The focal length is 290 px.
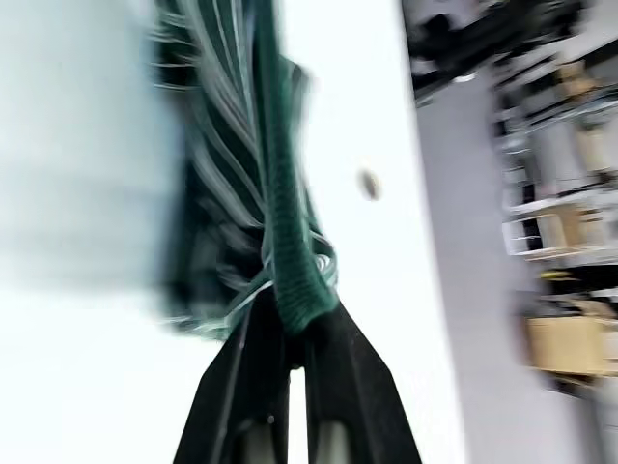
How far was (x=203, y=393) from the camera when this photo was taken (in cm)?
6.1

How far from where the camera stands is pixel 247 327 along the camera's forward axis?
6.6cm

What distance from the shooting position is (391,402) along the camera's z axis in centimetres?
5.8

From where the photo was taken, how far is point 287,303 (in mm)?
70

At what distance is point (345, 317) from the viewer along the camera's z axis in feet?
0.219

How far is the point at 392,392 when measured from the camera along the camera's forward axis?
6.0cm
